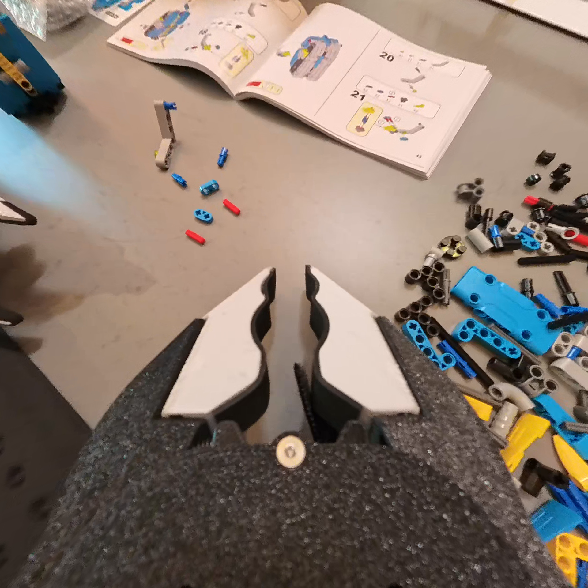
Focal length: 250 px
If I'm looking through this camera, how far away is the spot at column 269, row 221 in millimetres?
186 millimetres

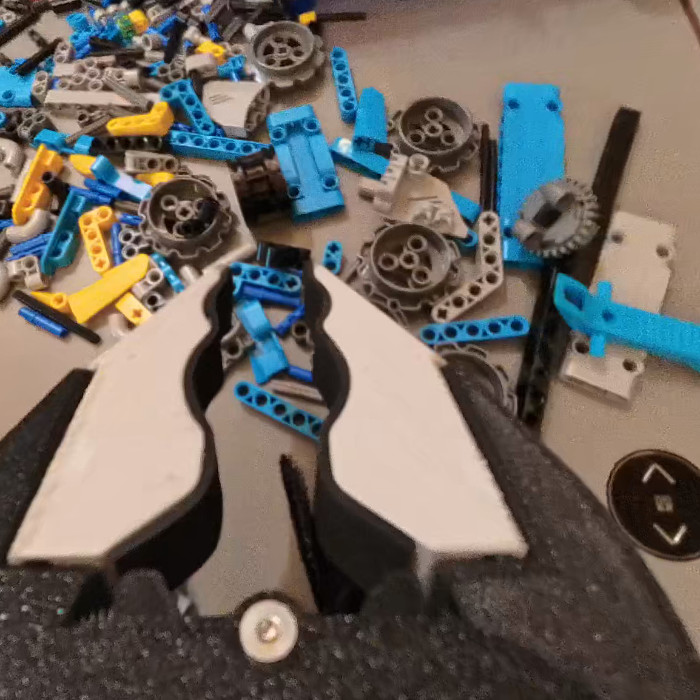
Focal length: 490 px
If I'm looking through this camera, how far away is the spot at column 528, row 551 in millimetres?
69 millimetres

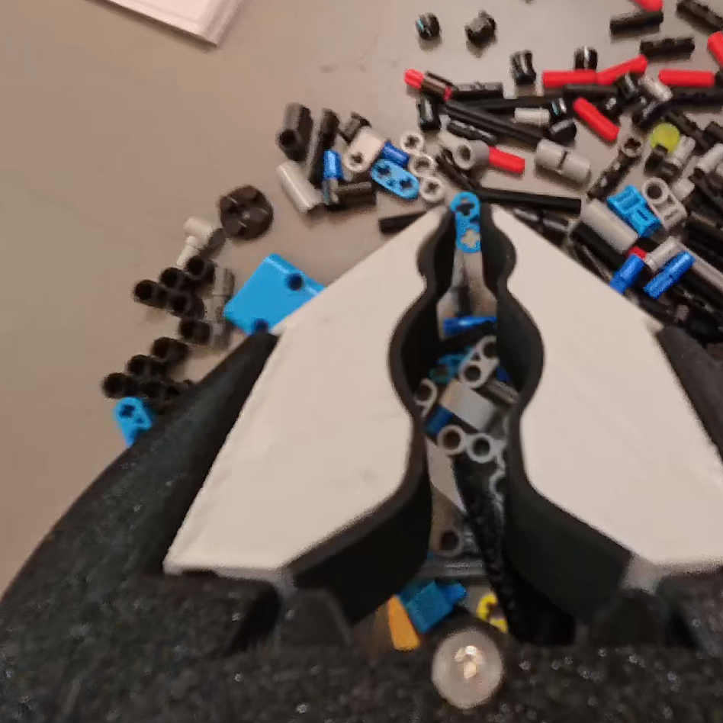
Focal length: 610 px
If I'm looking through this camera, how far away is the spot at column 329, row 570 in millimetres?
71 millimetres

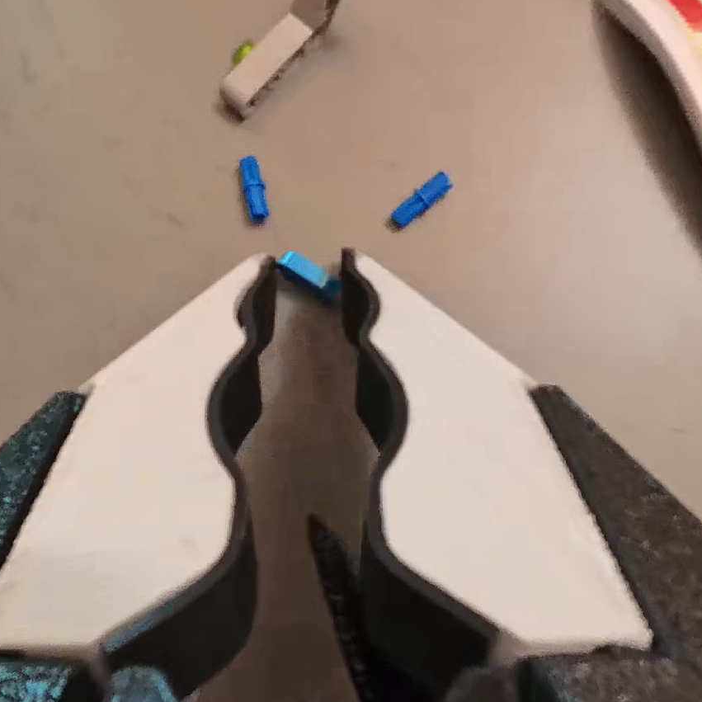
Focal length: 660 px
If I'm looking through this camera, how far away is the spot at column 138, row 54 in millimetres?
163 millimetres

